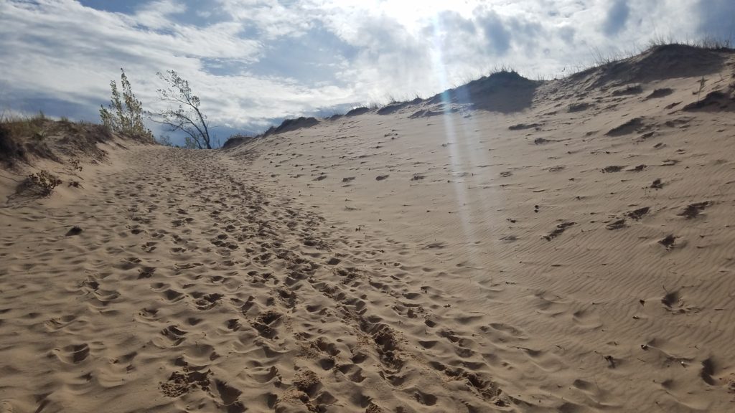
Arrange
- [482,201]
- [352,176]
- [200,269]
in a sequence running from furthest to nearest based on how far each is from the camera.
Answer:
[352,176], [482,201], [200,269]

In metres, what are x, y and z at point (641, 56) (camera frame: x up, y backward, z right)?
(5.24, -14.79, 9.54)

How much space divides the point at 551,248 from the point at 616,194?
1.82 m

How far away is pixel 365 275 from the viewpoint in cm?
557

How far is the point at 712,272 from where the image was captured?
4219 millimetres

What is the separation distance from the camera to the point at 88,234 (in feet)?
21.0

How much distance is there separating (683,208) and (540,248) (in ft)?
6.03

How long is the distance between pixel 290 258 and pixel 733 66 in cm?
1398

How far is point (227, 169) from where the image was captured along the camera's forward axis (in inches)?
610

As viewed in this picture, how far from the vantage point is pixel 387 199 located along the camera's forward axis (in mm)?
9477

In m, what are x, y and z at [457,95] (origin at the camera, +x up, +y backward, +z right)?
(5.14, -19.67, 4.17)

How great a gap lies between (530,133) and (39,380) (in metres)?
11.7

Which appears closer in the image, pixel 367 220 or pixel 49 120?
pixel 367 220

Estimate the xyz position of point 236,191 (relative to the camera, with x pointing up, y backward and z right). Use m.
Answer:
(0.40, -10.90, -3.36)

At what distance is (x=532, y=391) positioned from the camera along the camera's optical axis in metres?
3.29

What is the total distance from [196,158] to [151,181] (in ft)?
27.9

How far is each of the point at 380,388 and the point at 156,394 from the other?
164 centimetres

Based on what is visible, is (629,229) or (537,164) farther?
(537,164)

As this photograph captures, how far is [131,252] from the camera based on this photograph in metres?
5.78

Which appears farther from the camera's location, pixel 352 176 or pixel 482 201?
pixel 352 176

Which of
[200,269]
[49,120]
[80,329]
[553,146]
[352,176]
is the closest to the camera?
[80,329]

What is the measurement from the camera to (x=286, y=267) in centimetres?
569

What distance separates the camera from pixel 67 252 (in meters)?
5.61
